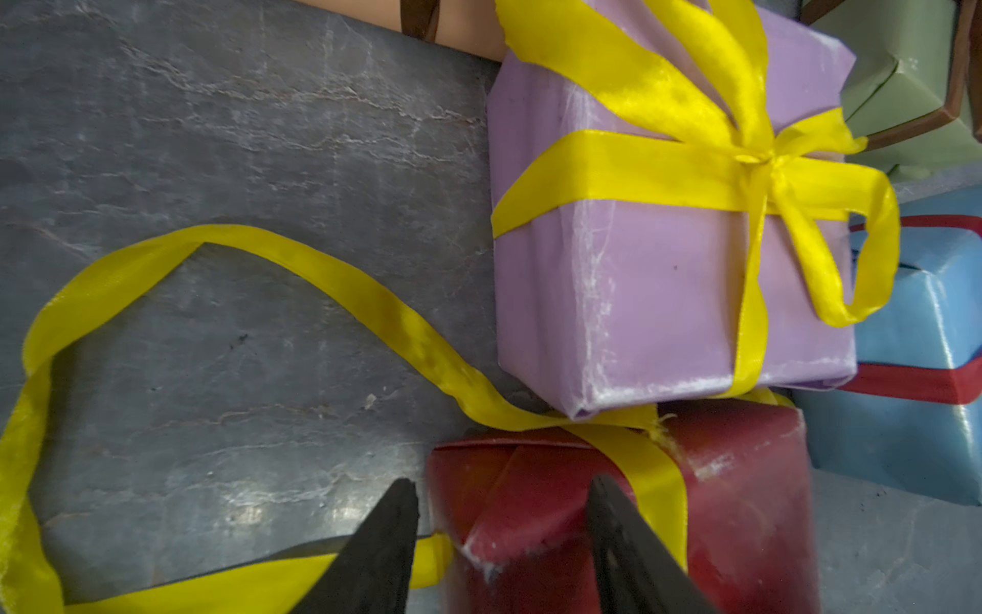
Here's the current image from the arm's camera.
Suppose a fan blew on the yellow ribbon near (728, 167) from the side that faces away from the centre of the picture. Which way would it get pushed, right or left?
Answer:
Left.
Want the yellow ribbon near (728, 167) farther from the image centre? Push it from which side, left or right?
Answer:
Left.
